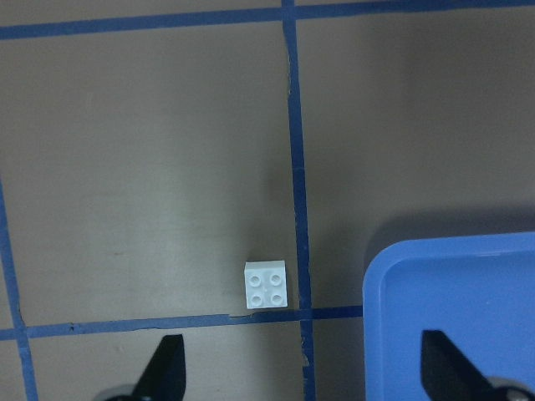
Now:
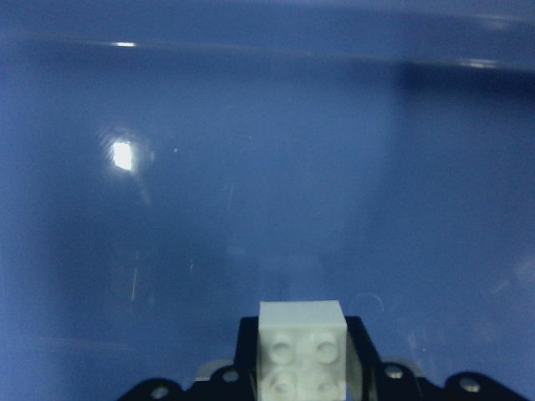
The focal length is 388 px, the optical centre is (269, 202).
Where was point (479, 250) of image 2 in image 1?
out of view
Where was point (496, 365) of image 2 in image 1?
out of view
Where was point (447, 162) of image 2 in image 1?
out of view
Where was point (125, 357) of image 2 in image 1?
out of view
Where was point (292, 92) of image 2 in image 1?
out of view
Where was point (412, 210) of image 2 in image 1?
out of view
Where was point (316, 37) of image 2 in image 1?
out of view
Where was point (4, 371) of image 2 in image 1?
out of view
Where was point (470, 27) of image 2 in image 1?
out of view
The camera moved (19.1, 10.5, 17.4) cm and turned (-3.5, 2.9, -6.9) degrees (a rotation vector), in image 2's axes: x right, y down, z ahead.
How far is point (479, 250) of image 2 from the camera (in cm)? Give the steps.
Match in image 1: out of view, so can't triangulate
Estimated depth: about 17.4 cm
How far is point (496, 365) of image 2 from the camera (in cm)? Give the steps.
Match in image 1: out of view, so can't triangulate
Estimated depth: about 18.6 cm
